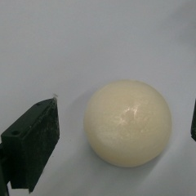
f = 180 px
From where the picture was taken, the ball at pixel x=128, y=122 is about five inches away.
